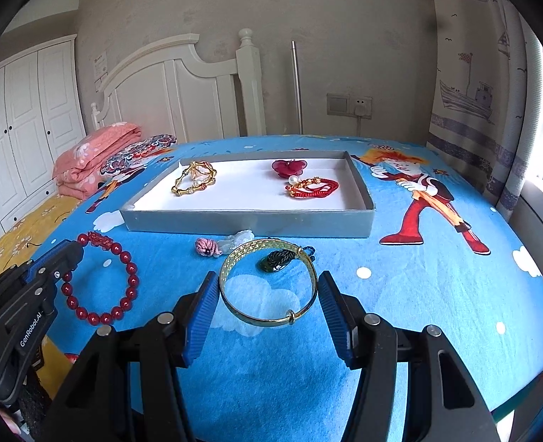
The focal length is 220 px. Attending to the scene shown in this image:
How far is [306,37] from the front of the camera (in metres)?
0.600

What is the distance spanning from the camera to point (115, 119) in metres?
1.136

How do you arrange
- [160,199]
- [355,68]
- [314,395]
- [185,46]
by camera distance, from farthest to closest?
[185,46]
[355,68]
[160,199]
[314,395]

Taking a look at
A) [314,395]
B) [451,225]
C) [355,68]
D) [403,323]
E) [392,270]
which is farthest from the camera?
[355,68]

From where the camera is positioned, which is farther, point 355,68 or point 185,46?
point 185,46

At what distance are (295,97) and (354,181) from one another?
665mm

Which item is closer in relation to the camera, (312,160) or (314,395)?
(314,395)

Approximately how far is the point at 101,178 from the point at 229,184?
2.436 feet

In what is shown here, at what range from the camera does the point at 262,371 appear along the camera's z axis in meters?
0.108

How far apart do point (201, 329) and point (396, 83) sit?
0.881 m

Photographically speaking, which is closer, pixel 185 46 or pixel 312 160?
pixel 312 160

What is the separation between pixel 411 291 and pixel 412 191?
18.1 cm

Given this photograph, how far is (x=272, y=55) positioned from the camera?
2.249 feet

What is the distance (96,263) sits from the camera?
0.639ft

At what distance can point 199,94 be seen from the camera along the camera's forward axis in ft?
2.767

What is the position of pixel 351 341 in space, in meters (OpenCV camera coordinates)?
(0.028, 0.042, 0.065)

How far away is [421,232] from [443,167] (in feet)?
0.926

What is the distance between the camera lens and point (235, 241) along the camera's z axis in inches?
7.62

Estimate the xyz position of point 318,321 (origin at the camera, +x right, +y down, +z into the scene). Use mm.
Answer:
(32, 67, 134)

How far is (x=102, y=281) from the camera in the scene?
0.173 m

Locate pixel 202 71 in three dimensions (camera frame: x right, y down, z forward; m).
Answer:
(-0.302, -0.665, 0.771)

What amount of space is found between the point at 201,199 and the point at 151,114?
3.579 ft

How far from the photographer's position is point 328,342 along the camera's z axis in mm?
121
